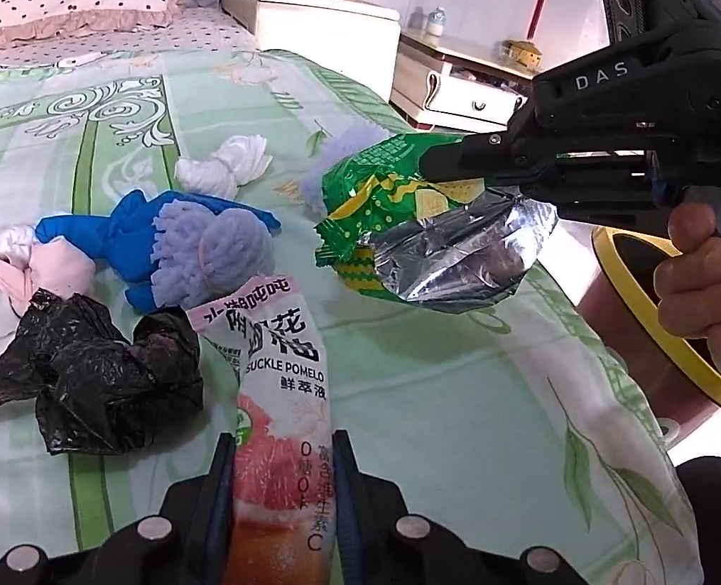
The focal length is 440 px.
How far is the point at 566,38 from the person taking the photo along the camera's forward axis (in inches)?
106.83

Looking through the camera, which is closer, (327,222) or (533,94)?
(533,94)

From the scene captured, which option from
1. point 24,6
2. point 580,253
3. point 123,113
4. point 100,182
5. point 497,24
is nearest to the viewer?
point 100,182

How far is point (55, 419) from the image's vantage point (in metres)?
0.132

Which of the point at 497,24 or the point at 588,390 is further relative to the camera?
the point at 497,24

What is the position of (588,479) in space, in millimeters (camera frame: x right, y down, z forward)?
(125, 93, 192)

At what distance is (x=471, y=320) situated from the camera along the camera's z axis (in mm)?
259

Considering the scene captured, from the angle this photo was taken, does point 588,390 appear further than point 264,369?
Yes

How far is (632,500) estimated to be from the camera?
18.4 centimetres

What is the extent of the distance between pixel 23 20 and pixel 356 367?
163.9 cm

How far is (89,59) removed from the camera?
2.426 ft

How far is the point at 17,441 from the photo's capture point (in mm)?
141

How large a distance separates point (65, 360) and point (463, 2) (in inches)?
117.43

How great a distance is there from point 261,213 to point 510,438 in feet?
0.707

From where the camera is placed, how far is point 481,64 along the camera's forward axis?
1950mm

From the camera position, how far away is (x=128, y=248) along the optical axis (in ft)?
0.802

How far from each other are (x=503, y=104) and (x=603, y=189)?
7.519 feet

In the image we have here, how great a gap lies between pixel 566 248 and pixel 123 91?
1562mm

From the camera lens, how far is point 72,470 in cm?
14.0

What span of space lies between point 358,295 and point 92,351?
0.156 metres

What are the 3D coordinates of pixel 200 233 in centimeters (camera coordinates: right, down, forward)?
(-8.2, -3.2, 21.6)

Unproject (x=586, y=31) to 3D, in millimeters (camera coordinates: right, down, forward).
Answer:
(1917, -2113, 2720)

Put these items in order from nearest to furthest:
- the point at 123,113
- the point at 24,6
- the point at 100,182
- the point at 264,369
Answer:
the point at 264,369
the point at 100,182
the point at 123,113
the point at 24,6
